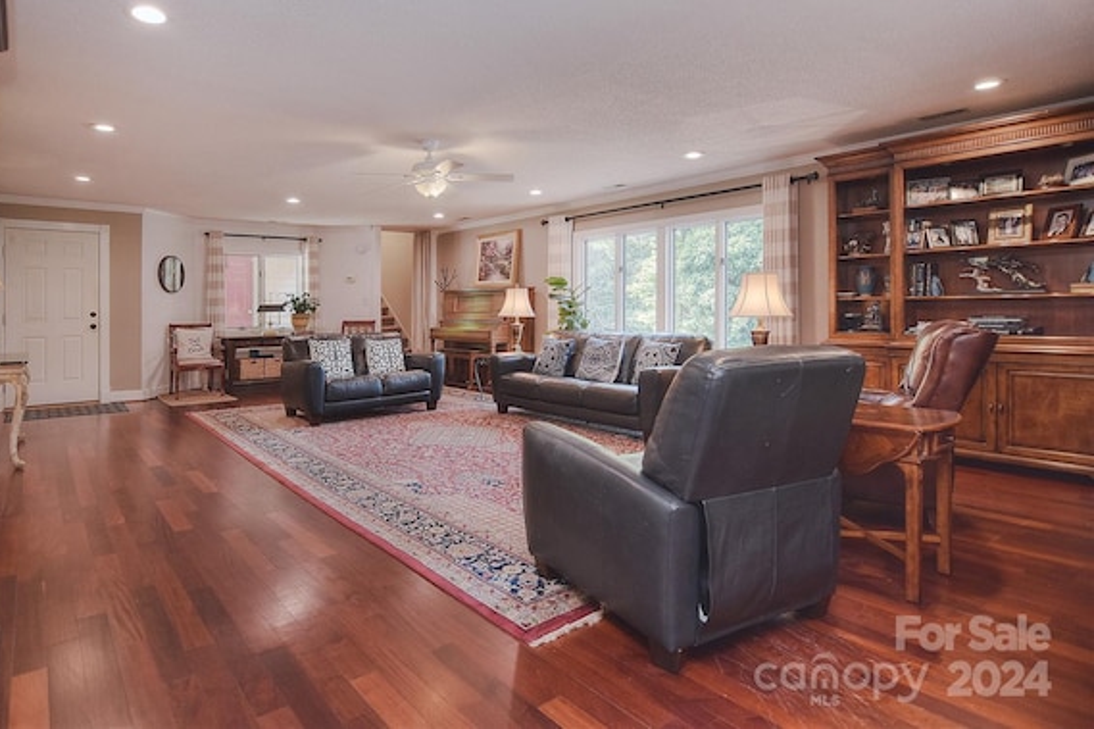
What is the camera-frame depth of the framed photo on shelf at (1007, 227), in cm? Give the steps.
Edge pixels: (987, 224), (1032, 224)
Physical span across the view ~ 30.3 cm
Span in the image = 1032 - 987 = 45 px
Focal length ~ 610 px
Distance from the camera = focal length * physical span / span in the image = 610 * 30.3 / 45 = 410.7 cm
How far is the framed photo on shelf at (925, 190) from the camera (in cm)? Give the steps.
Edge pixels: (905, 193), (948, 190)
Physical span across the view ~ 31.0 cm
Span in the image = sqrt((948 - 905)**2 + (193 - 190)**2) = 43 px
Distance from the camera = focal length * physical span / span in the image = 610 * 31.0 / 43 = 439.8 cm
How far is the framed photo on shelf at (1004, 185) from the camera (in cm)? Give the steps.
Edge pixels: (978, 187), (1023, 182)
Physical span across the view ~ 30.5 cm
Span in the image = sqrt((1023 - 978)**2 + (187 - 182)**2) = 45 px
Distance from the camera = focal length * physical span / span in the image = 610 * 30.5 / 45 = 413.4 cm
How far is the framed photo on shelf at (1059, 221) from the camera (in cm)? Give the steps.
Edge pixels: (1045, 223), (1079, 223)
Physical span across the view ~ 22.2 cm
Span in the image = 1079 - 1045 = 34 px
Distance from the camera = focal length * physical span / span in the image = 610 * 22.2 / 34 = 398.3 cm
